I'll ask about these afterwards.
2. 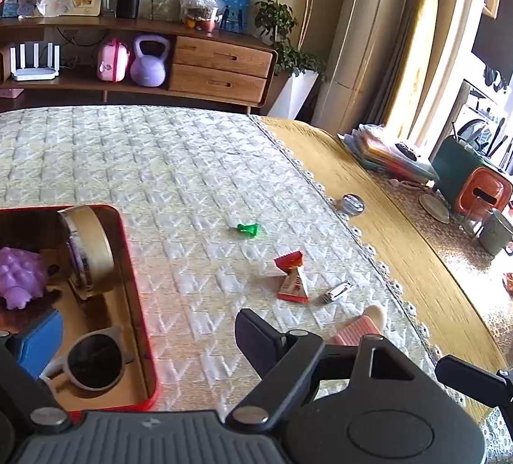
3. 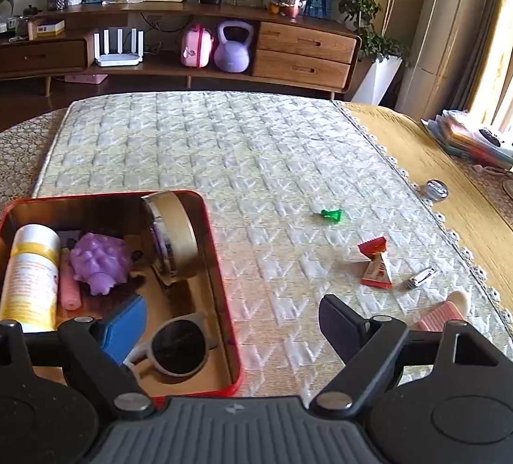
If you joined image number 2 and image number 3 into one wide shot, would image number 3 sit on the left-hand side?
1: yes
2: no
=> 1: yes
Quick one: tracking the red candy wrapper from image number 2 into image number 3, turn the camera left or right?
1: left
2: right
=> 2: right
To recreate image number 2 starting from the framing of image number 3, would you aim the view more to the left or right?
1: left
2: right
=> 2: right
